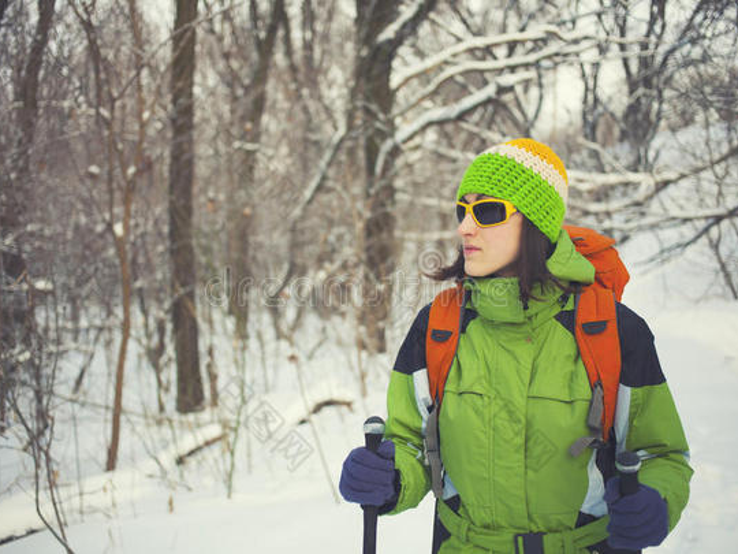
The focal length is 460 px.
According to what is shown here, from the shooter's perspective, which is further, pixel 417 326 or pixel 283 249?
pixel 283 249

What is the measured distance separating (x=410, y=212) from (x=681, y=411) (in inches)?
371

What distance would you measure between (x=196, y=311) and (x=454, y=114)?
4.55m

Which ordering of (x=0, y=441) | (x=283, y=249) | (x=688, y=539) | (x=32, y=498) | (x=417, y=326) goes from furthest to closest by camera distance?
(x=283, y=249) > (x=0, y=441) > (x=32, y=498) > (x=688, y=539) > (x=417, y=326)

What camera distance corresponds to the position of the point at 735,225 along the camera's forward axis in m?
6.30

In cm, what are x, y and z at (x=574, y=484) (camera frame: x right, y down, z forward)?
(56, 57, 127)

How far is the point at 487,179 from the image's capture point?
1428mm

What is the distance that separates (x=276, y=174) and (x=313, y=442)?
5217mm

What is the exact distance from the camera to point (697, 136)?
602 centimetres

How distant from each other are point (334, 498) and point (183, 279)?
4155 millimetres

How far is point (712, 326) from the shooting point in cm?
528

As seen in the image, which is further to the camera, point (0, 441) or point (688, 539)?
point (0, 441)

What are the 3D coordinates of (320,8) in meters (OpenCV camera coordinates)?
(-1.28, -7.03, 12.07)

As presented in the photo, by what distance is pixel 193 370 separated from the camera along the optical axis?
21.5ft

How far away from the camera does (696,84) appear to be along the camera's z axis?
4.44m

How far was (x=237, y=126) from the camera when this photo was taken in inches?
317

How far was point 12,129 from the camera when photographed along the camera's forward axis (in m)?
4.82

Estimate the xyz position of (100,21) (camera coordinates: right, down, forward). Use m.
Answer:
(-2.58, -2.46, 4.41)

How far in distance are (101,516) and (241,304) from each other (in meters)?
3.23

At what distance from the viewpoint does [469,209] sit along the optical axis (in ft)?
4.84

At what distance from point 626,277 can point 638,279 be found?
7.19 metres

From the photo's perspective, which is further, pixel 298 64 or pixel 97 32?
pixel 298 64

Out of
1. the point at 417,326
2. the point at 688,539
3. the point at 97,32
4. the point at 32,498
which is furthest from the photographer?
the point at 97,32
